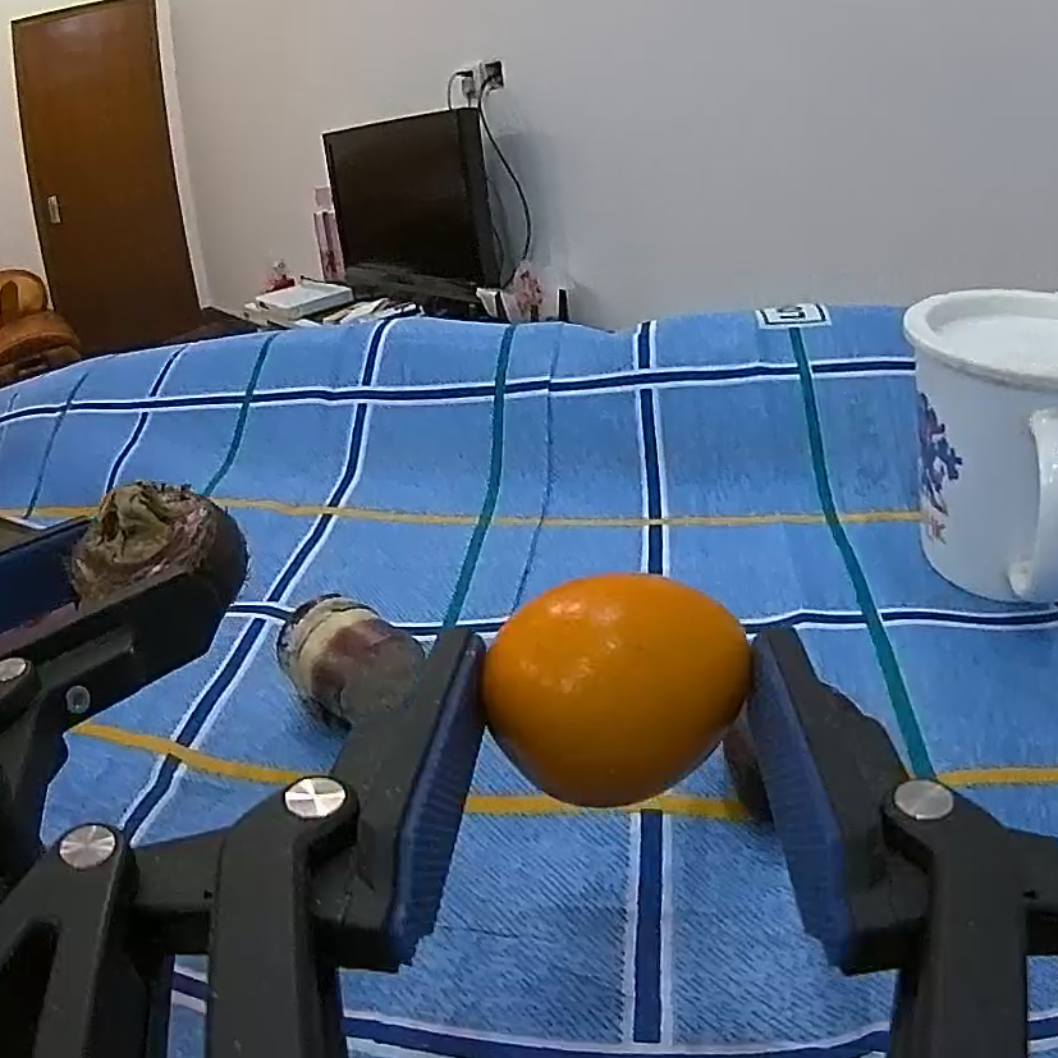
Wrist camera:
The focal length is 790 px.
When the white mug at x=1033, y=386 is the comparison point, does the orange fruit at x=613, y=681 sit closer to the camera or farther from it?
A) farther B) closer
B
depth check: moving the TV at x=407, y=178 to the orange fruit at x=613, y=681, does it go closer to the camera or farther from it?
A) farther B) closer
B
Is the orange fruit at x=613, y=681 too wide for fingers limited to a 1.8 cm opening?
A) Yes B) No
A
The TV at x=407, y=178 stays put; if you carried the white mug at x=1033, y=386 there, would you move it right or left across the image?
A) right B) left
B
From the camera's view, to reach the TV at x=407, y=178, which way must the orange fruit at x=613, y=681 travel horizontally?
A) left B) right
A
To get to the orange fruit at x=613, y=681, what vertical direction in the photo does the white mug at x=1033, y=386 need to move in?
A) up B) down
B
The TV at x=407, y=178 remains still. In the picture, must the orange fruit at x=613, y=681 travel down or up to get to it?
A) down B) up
B
